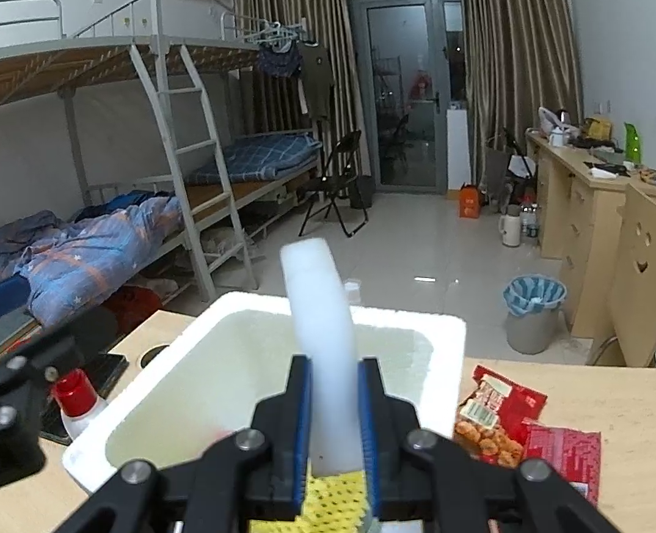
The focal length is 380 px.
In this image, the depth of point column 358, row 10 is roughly 3.051 m.
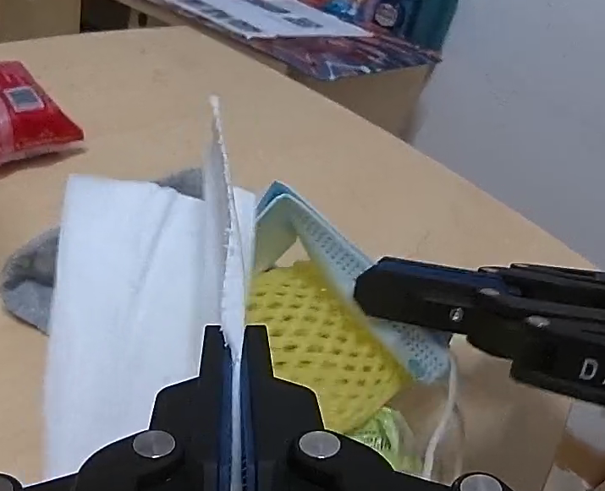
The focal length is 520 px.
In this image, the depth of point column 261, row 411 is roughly 0.090 m.
